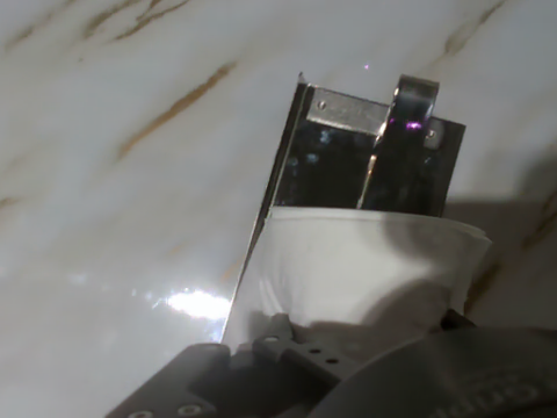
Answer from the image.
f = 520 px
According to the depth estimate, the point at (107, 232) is 31.2 cm from the camera.
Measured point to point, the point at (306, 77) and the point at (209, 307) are 15.0 cm apart.
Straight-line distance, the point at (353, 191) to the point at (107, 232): 14.8 cm.
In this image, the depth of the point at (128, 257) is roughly 31.0 cm.
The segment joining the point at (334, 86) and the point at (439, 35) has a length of 7.1 cm.
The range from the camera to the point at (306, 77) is 31.9 cm.
